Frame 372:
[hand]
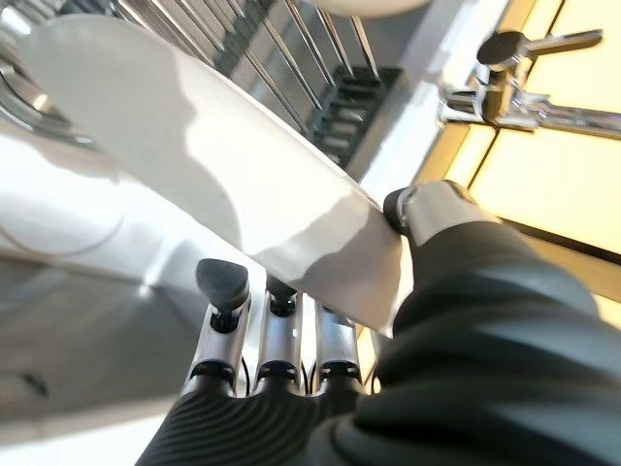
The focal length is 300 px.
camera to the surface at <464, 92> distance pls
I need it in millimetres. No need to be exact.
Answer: 317 mm
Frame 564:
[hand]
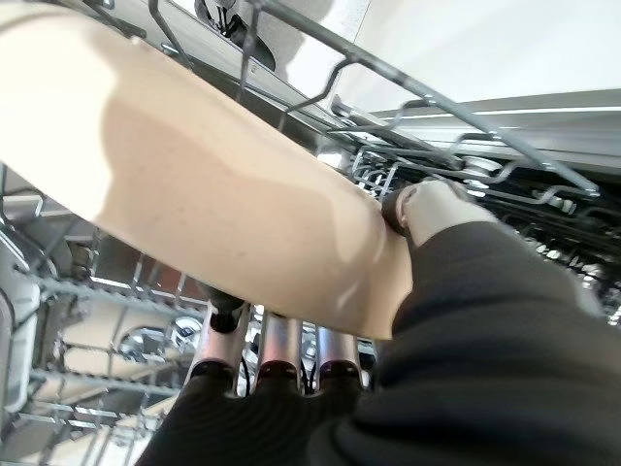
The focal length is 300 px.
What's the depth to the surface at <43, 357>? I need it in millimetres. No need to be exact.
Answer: 261 mm
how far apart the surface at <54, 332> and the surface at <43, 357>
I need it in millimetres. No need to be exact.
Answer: 22 mm
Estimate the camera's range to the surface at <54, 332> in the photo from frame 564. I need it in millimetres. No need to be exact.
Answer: 263 mm
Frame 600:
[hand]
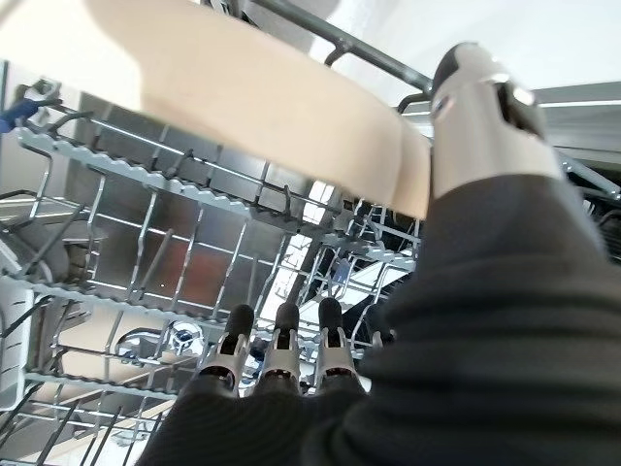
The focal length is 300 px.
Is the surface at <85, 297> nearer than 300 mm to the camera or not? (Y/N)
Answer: Y
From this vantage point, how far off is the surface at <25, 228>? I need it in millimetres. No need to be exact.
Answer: 231 mm
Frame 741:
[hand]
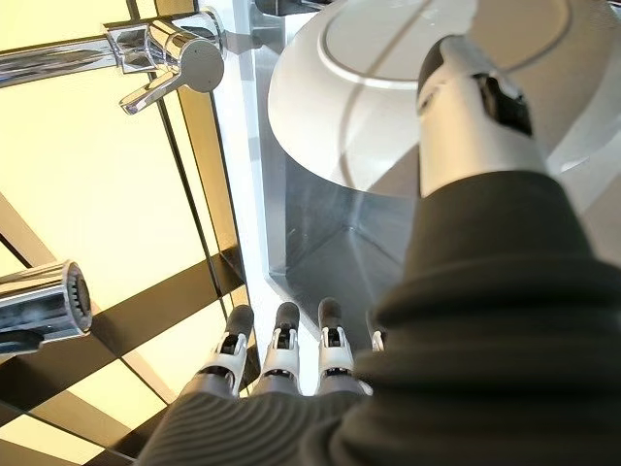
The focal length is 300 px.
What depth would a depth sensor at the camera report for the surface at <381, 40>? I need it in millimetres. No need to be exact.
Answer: 141 mm
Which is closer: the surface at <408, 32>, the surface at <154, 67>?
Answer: the surface at <408, 32>
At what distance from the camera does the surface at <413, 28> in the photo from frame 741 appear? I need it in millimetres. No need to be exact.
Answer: 142 mm
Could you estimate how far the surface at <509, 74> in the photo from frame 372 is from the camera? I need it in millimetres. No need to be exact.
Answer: 261 mm
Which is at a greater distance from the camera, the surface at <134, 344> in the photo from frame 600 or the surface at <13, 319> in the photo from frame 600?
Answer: the surface at <134, 344> in the photo from frame 600
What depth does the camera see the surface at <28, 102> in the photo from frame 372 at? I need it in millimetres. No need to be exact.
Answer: 264 mm
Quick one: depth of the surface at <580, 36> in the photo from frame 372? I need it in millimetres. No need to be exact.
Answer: 224 mm
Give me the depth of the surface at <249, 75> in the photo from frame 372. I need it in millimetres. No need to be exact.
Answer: 262 mm
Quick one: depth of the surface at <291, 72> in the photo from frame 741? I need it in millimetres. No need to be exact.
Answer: 155 mm
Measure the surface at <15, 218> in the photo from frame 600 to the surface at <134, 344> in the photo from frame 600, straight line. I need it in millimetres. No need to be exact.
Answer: 143 mm
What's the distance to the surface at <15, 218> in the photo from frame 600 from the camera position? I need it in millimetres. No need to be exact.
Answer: 231 mm
